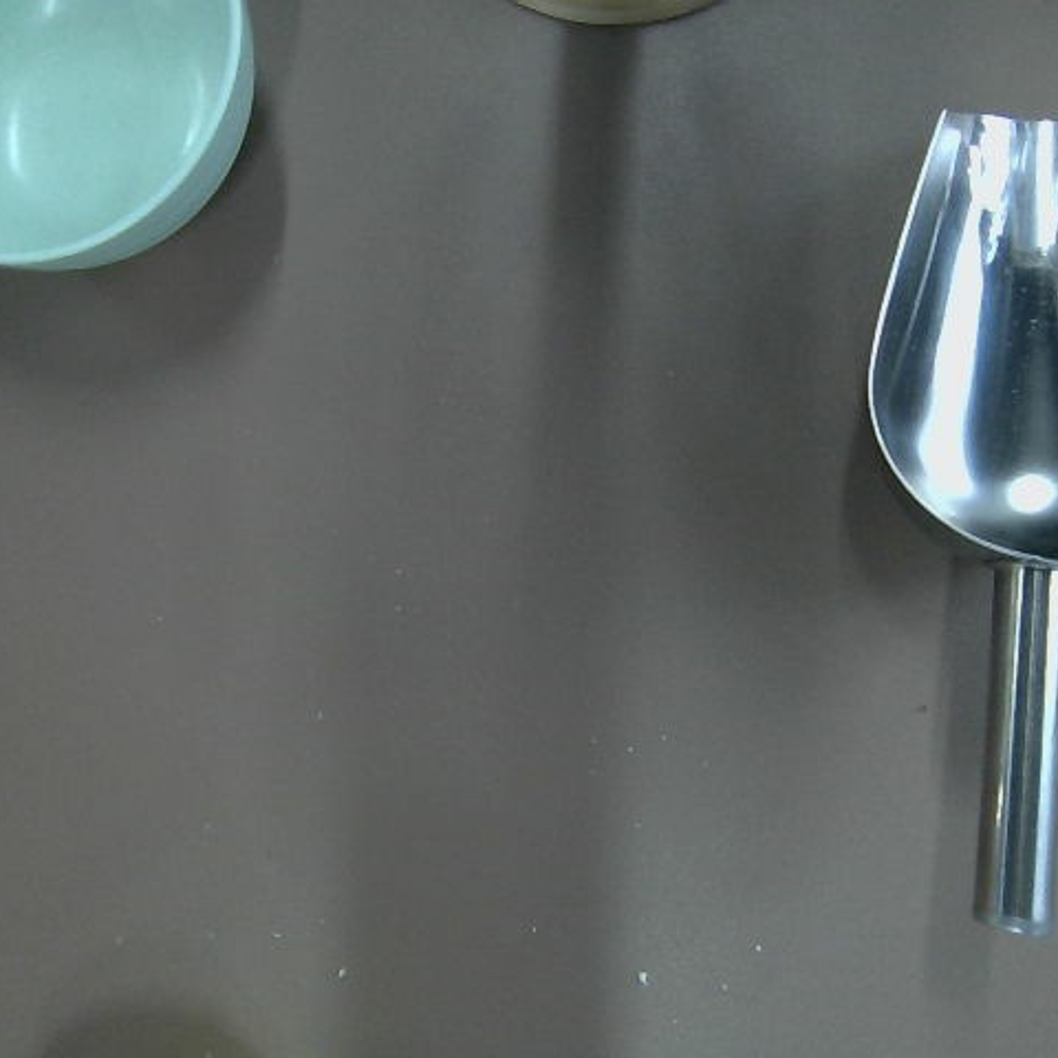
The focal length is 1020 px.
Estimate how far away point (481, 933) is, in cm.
32.7
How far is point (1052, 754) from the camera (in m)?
0.26
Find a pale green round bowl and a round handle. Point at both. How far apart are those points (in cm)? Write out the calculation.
Pale green round bowl: at (34, 122), depth ≈ 35.4 cm
Round handle: at (1023, 750), depth ≈ 26.4 cm
Offset in the image plane ≈ 36.0 cm
Depth offset = 35.4 - 26.4 = 9.0 cm
Total distance = √(offset in the image plane² + depth offset²) = √(36.0² + 9.0²) = 37.1 cm
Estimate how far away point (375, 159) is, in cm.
34.8
